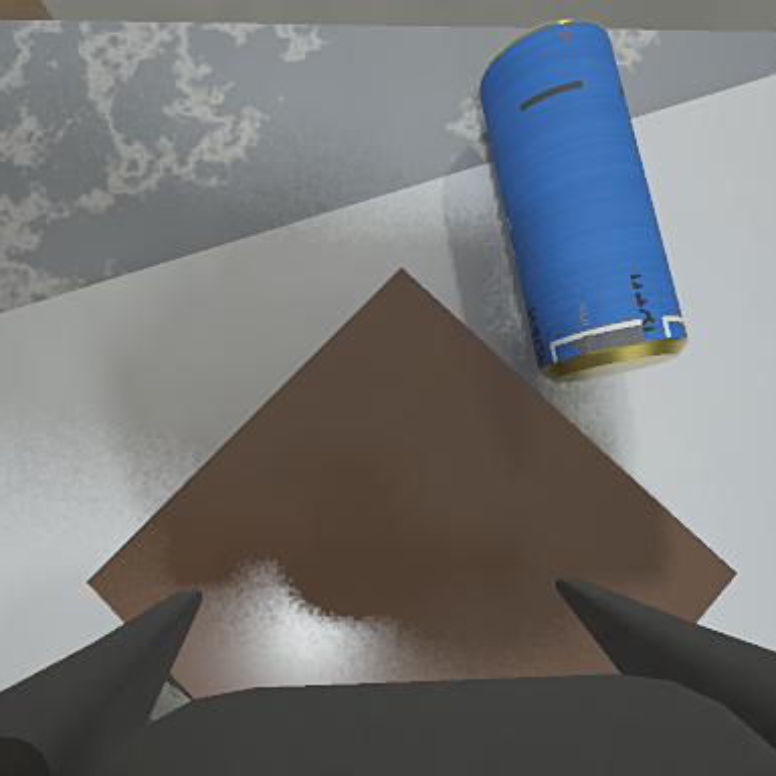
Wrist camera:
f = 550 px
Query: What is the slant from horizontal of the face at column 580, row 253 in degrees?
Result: 30
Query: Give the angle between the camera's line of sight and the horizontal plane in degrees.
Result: 80
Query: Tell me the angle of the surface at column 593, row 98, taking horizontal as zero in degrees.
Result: 6
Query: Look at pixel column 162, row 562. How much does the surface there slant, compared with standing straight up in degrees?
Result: 90
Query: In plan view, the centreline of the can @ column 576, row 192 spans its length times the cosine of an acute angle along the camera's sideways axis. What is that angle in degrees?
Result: 80
